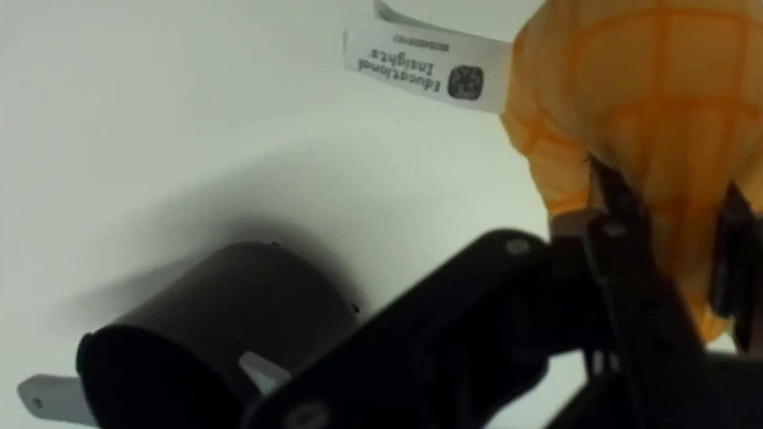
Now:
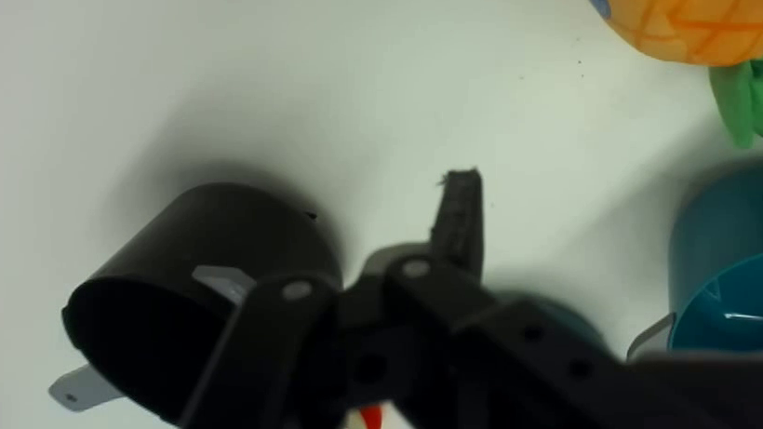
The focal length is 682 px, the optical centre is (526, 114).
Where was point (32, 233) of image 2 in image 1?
[55, 209]
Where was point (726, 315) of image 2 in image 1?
out of view
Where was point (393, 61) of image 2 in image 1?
[499, 204]
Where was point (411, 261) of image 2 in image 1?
on the gripper
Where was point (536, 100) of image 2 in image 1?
hidden
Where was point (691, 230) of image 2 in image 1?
out of view
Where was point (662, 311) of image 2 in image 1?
out of view
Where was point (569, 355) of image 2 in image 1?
on the gripper
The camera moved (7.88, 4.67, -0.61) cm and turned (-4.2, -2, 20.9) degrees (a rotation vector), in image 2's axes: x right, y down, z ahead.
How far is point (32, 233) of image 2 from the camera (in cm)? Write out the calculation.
In image 1: (55, 209)
Lens distortion: small
Corrected for the turn = (55, 209) rotated by (4.2, 2, -20.9) degrees = (149, 309)
Disparity in x = 149 - 32 = 117 px
Pixels from centre = 149 - 526 = -377 px
Depth = (focal length * move right - pixels from centre * move ahead) / disparity = (682 * 7.88 - (-377) * (-0.61)) / 117 = (5374.16 - 229.97) / 117 = 5144.19 / 117 = 44.0 cm
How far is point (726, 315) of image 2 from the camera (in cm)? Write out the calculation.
In image 1: out of view, so can't triangulate
Depth by eye ~ 37.3 cm
